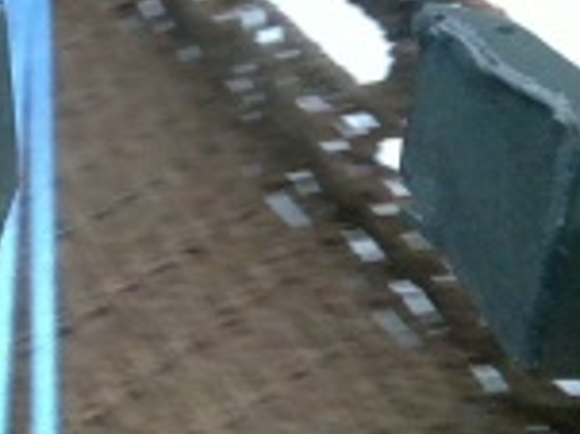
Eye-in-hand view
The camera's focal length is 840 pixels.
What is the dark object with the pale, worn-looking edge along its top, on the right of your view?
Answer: It looks like a dark green-grey block, though I can't tell exactly what it is.
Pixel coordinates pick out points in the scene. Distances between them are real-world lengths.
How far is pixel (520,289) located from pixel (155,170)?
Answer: approx 21.0 centimeters
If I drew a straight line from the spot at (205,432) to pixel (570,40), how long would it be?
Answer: It comes to 23.2 centimeters.
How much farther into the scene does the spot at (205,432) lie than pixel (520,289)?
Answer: 15.2 centimeters.
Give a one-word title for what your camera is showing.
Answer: Weave
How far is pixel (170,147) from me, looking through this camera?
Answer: Maybe 29.7 centimeters.
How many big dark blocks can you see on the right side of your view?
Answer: Just one.
